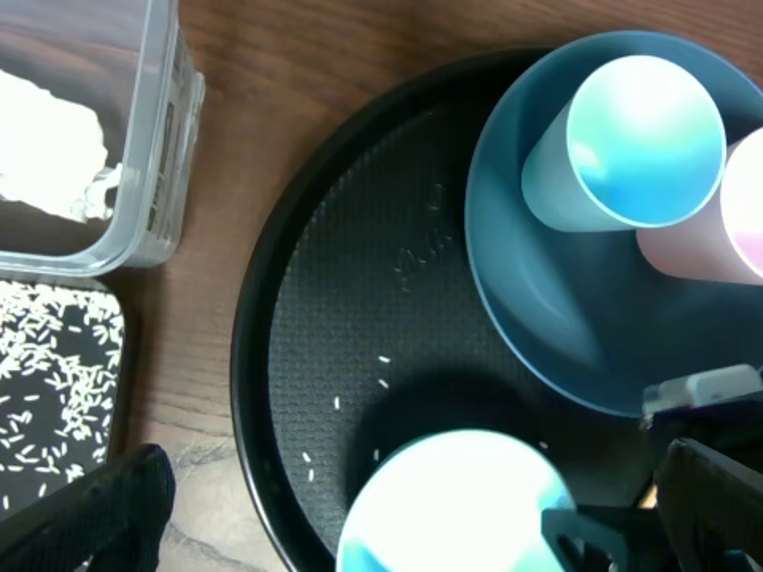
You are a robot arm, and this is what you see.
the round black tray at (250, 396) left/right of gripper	Left
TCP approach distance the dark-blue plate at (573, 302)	19.9 cm
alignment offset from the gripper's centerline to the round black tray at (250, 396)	8.4 cm to the left, 9.2 cm down
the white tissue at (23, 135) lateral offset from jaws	18.0 cm to the left
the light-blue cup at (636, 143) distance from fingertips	22.7 cm
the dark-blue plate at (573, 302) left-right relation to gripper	Right
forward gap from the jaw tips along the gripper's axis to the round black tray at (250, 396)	13.9 cm
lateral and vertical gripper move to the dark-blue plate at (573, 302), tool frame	9.2 cm to the right, 7.0 cm down
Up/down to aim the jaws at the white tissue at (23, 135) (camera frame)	Up
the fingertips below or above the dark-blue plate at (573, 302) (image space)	Below
